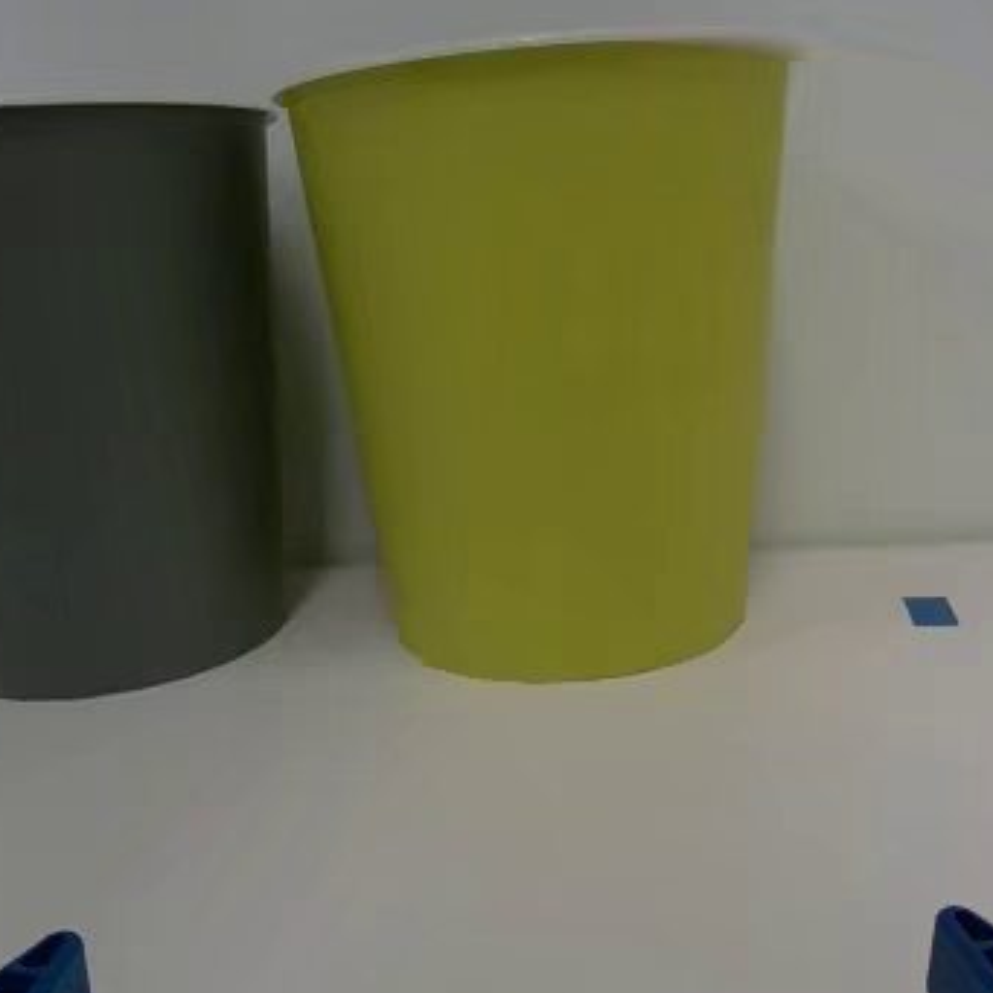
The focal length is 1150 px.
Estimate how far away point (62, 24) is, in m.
0.547
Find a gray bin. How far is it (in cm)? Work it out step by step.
Location: (62, 382)
Edges: (38, 106), (58, 697)
Size in pixels = √((58 - 38)² + (697 - 106)²) = 591 px
Real size ≈ 23.0 cm
Depth = focal length × real size / size in pixels = 1150 × 23.0 / 591 = 44.8 cm
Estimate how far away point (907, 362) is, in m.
0.566
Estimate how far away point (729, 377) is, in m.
0.439
